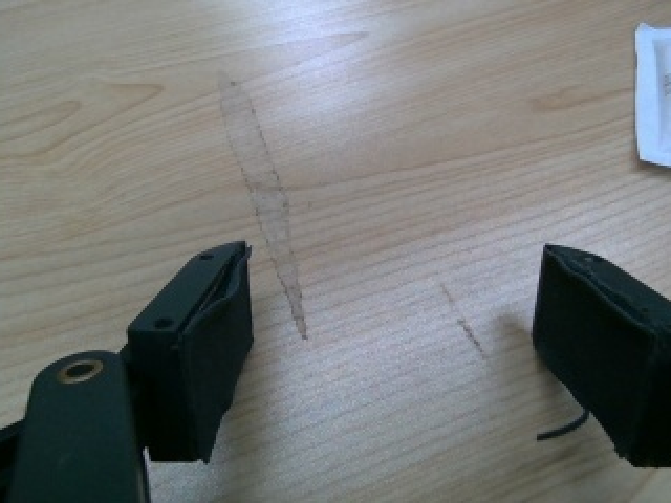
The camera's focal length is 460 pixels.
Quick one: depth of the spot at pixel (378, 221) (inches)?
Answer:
roughly 4.8 in
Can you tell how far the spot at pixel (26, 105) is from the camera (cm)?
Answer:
roughly 14.8 cm
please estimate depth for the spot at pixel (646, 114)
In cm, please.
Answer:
roughly 13.5 cm
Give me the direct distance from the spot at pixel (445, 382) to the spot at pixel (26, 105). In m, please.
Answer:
roughly 0.152 m
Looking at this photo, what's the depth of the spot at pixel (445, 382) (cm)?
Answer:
roughly 10.1 cm
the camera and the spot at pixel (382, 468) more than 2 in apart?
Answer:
yes
